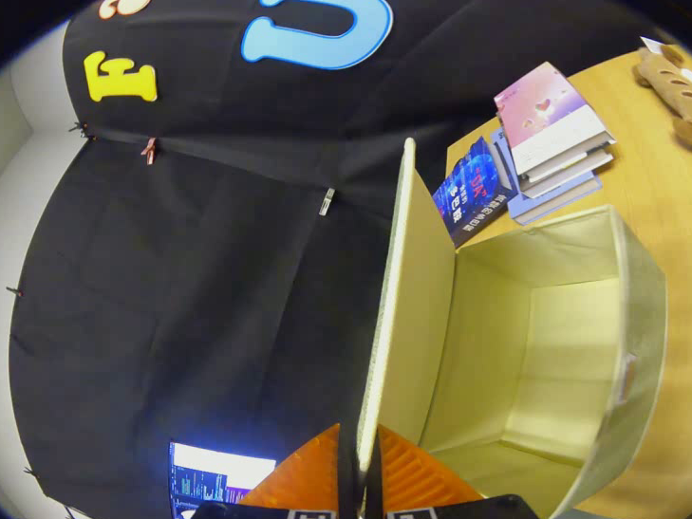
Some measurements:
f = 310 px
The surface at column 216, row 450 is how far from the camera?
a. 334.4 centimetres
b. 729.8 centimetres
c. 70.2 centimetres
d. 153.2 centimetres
c. 70.2 centimetres

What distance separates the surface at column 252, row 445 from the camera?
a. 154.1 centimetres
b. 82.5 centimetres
b. 82.5 centimetres

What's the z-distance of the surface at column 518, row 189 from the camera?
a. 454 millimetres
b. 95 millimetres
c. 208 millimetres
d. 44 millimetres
a. 454 millimetres

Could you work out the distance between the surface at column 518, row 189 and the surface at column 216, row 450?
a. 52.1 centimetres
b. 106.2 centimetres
b. 106.2 centimetres

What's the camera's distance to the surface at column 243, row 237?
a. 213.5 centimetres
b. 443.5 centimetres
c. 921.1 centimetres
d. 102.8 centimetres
d. 102.8 centimetres

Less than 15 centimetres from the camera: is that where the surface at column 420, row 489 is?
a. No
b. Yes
b. Yes

